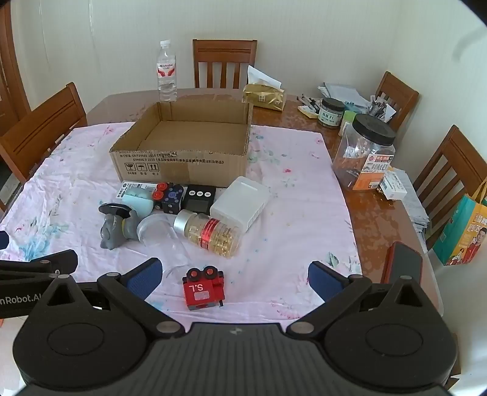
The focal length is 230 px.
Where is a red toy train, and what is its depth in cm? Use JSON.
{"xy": [203, 286], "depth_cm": 26.0}
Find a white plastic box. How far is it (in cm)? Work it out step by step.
Location: (246, 197)
Opposite edges: (223, 191), (258, 214)
Apparent size = √((258 - 223)² + (214 - 191)²) = 42 px
Actual size ≈ 6.4 cm
Depth = focal length · actual size / apparent size = 230 · 6.4 / 42 = 35.0 cm
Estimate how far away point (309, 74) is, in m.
1.236
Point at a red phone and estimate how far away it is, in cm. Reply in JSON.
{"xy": [403, 260], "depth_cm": 30.3}
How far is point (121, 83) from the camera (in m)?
1.277
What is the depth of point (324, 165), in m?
0.472
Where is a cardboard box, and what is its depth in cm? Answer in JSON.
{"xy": [183, 140], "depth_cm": 48.8}
